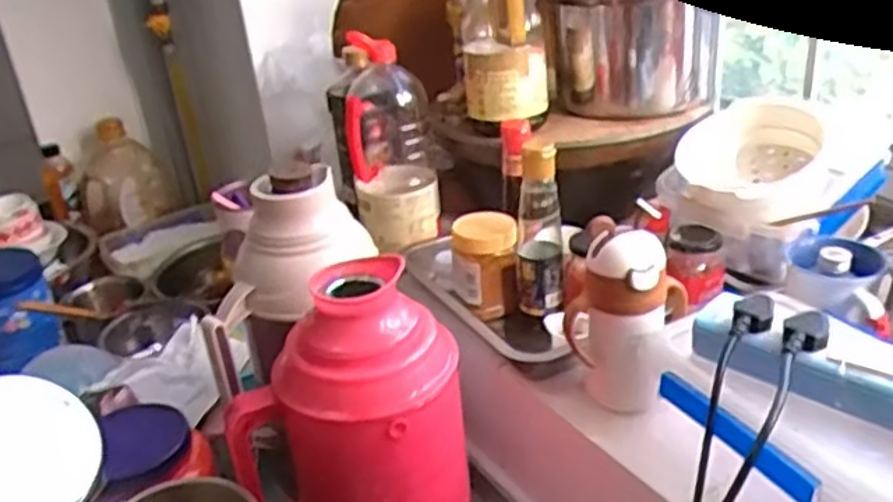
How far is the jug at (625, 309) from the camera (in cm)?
71.2
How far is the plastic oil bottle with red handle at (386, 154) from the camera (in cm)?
95.7
